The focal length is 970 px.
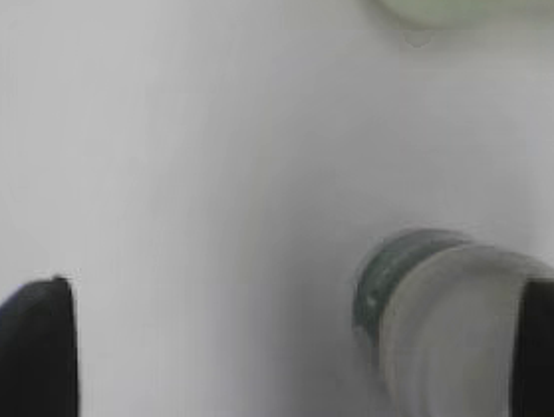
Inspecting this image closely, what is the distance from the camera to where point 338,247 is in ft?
1.19

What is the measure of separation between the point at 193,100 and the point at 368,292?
9.6cm

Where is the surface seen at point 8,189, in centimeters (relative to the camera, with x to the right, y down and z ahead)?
(-9.7, -0.7, 35.5)

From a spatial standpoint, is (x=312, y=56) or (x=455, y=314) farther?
(x=312, y=56)

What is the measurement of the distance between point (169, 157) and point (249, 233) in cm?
4.0

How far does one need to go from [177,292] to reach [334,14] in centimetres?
11.7

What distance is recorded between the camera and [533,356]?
11.4 centimetres

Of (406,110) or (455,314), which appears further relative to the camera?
(406,110)

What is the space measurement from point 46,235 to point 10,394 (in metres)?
0.27

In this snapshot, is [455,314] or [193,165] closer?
[455,314]

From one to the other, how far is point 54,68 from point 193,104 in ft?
0.17

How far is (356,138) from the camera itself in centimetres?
36.0

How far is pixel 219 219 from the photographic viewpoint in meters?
0.36

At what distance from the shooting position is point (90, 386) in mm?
360

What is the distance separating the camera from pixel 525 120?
36.3 centimetres

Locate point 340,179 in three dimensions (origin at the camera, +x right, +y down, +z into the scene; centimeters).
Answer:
(2.3, -1.1, 36.0)

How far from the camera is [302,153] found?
359 millimetres

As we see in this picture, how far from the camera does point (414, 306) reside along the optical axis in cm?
26.3

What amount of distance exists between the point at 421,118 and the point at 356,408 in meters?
0.11

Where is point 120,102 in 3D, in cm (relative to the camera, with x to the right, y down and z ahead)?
(-5.7, -3.9, 35.5)

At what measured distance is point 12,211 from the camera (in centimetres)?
35.5
